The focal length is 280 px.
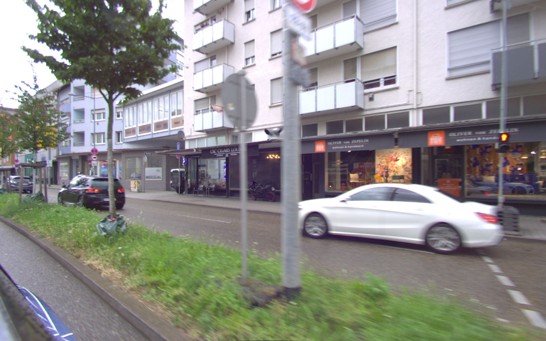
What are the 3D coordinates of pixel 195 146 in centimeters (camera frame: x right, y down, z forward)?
(-550, -170, 2142)

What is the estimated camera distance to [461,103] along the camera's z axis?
1117 centimetres

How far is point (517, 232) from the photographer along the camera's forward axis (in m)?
5.02

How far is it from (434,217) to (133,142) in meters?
29.0

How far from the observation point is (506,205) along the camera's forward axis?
530 cm

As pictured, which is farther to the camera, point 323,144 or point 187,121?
point 187,121

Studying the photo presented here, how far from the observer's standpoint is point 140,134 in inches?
1102

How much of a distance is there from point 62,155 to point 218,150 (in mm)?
32119

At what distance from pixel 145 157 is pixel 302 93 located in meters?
29.3

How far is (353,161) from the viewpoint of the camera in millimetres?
17797

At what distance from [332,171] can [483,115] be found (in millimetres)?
7961

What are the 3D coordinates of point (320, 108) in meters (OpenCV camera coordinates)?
(2.51, -2.84, 13.69)

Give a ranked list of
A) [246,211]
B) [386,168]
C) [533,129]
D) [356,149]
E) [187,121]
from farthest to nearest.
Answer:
[187,121] → [386,168] → [246,211] → [356,149] → [533,129]

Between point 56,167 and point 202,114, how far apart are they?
38.0 metres

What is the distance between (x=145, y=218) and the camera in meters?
10.3

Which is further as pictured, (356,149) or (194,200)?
(194,200)

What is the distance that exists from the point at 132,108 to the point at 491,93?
2911 centimetres

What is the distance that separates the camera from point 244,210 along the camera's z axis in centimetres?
1349

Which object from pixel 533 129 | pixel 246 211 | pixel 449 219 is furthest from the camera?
pixel 246 211

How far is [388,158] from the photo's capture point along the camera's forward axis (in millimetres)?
14553

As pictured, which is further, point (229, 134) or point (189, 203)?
point (229, 134)

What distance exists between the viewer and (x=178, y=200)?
1864 cm

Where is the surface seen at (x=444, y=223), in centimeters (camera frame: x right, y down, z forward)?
(344, 102, 557)
